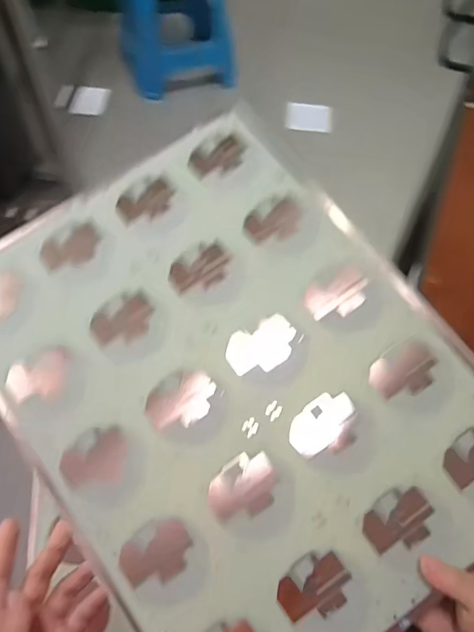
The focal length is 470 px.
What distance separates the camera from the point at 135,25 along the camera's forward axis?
1585mm

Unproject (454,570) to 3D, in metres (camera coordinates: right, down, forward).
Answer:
(0.153, 0.178, 0.294)

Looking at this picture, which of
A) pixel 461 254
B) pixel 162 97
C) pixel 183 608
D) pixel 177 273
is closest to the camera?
pixel 183 608

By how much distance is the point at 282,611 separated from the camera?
29.9 centimetres

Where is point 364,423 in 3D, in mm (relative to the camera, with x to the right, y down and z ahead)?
(100, 85, 351)

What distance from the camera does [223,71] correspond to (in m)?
1.730

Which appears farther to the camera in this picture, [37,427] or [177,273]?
[177,273]

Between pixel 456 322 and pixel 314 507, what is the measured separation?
0.448 m

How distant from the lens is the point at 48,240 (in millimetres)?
443

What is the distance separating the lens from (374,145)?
2119mm

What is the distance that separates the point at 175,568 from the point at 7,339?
0.781 feet

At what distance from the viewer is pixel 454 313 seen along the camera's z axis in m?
0.672

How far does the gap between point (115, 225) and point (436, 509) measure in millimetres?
361

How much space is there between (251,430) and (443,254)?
1.475 ft

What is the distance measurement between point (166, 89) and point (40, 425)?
157.6 cm

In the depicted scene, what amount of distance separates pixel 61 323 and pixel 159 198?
0.471ft

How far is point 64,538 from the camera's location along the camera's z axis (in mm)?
338

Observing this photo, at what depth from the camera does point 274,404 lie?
0.362 m

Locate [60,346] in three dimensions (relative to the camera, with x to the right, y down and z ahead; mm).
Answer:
(-148, 29, 404)

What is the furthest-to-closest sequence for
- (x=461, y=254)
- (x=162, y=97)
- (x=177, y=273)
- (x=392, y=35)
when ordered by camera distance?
1. (x=392, y=35)
2. (x=162, y=97)
3. (x=461, y=254)
4. (x=177, y=273)

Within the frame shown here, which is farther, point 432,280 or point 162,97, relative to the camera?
point 162,97

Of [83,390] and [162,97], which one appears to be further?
[162,97]

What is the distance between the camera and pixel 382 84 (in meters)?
2.032
